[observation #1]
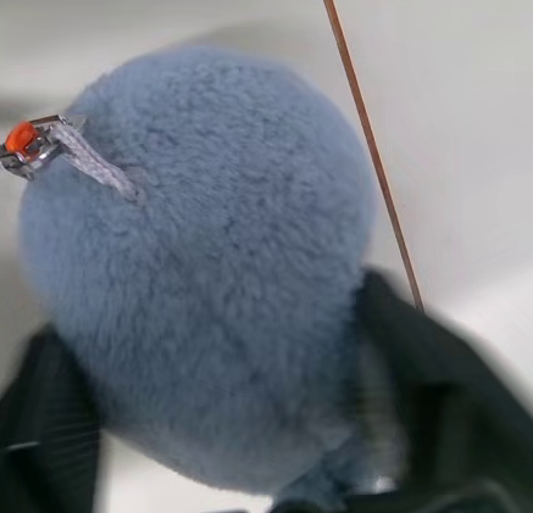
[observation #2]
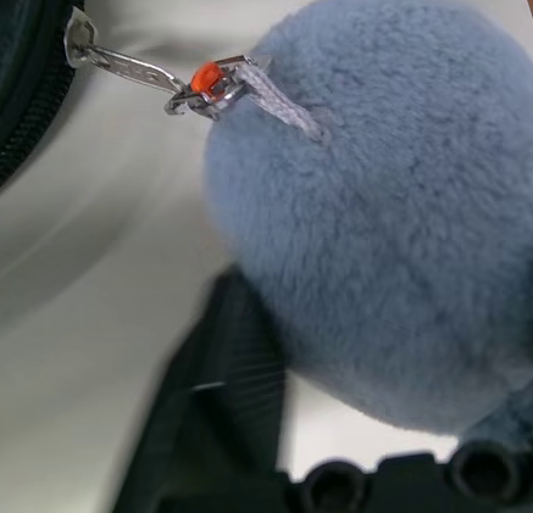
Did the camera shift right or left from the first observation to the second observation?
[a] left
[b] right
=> a
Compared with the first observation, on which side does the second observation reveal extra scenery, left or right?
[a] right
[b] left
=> b
